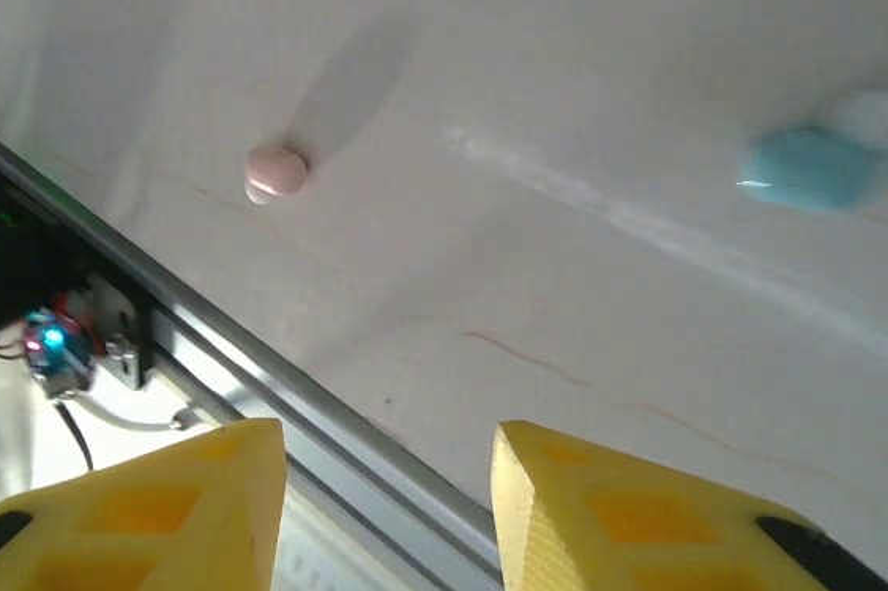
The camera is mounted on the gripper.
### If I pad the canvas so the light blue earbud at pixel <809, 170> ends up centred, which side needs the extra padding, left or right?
Right.

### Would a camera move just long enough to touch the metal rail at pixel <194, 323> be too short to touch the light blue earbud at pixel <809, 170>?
No.

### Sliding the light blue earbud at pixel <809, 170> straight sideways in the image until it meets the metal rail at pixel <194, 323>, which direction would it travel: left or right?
Left.

